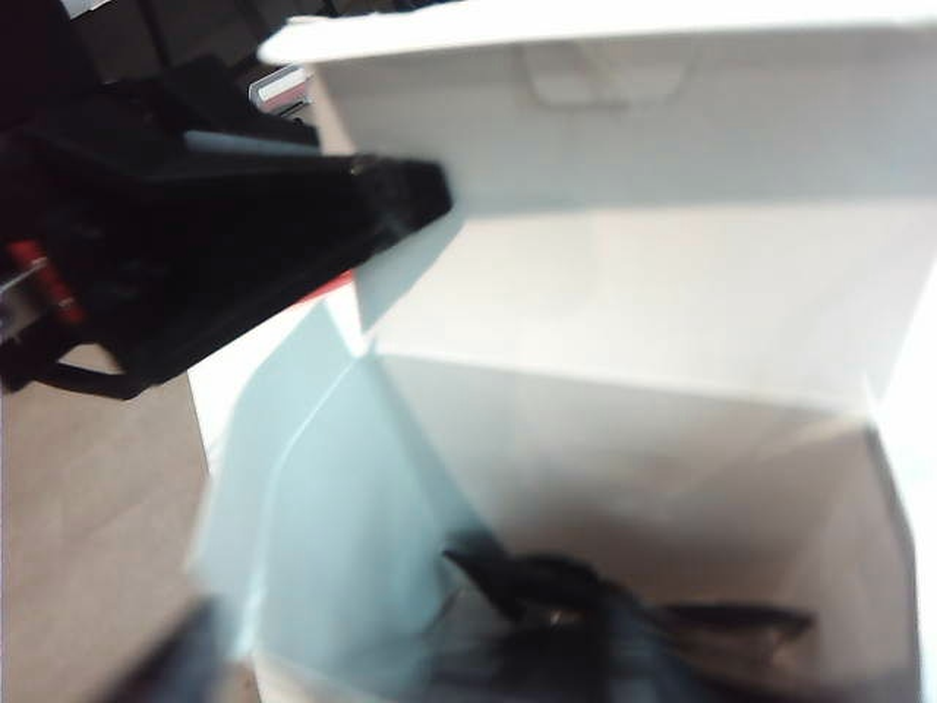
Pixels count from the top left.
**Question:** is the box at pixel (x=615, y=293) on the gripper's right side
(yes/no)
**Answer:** yes

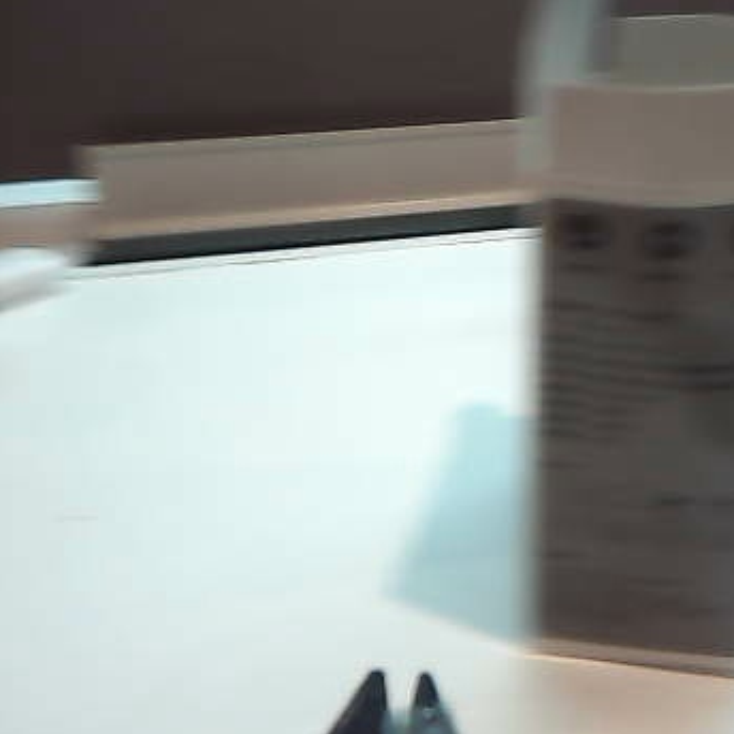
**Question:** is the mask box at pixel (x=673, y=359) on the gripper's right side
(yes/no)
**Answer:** yes

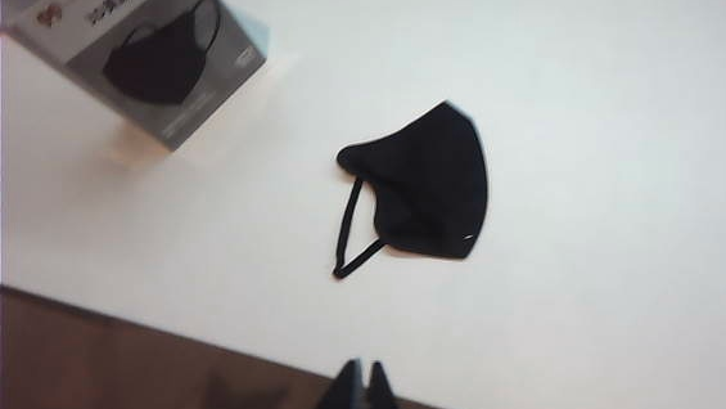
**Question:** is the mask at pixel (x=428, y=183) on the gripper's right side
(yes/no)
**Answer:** yes

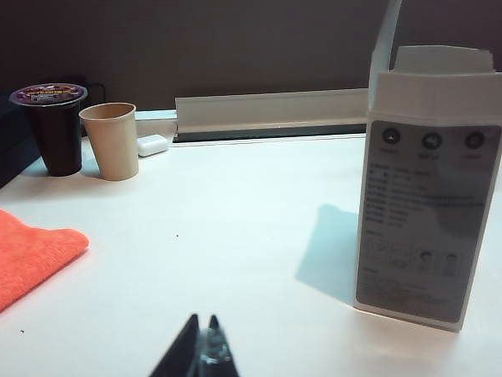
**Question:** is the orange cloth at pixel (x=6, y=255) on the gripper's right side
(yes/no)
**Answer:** no

